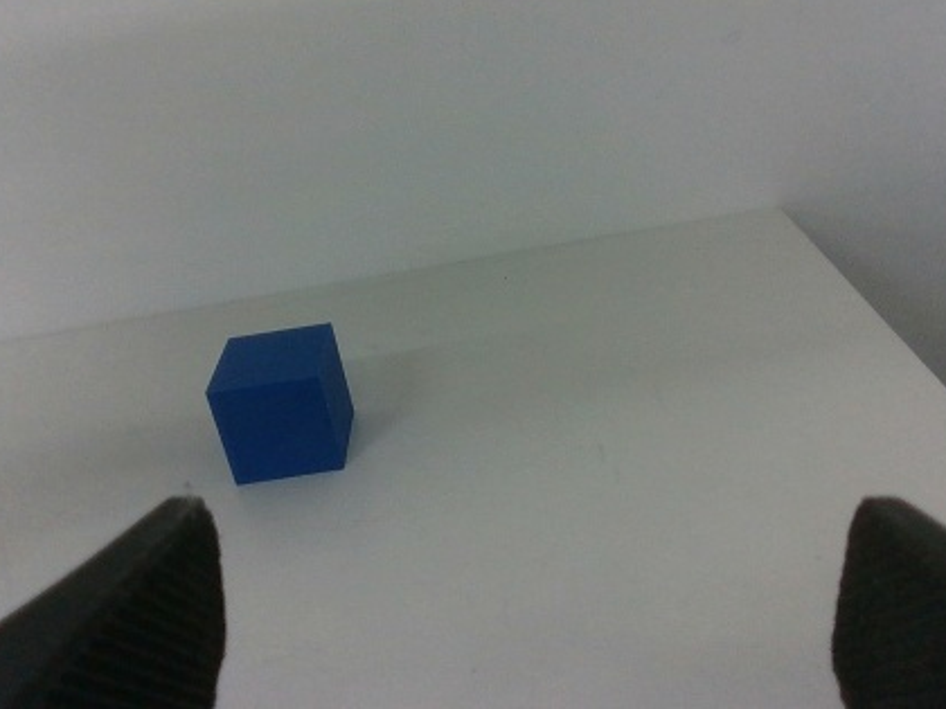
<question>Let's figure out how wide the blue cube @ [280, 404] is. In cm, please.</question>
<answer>It measures about 6.3 cm.</answer>
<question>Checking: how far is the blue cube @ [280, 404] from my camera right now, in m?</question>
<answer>It's about 0.446 m away.</answer>
